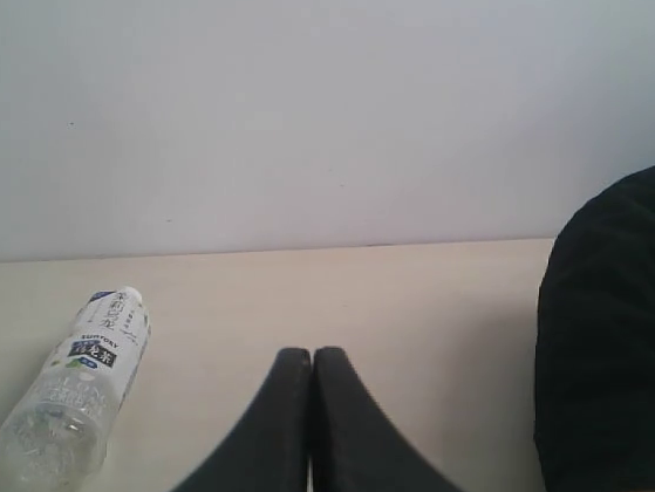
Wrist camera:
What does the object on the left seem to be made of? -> Clear plastic
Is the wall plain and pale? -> Yes, it is
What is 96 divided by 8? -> 12
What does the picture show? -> A plastic bottle with a Suntory label lies on a light surface near a pale wall, with a dark fabric-like object on the right and dark gripper fingers at the bottom.
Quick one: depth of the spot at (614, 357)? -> around 31.2 cm
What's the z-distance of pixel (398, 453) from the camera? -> around 7.9 cm
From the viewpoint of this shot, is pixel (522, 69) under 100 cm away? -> yes
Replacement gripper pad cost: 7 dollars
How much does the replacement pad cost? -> 7 dollars
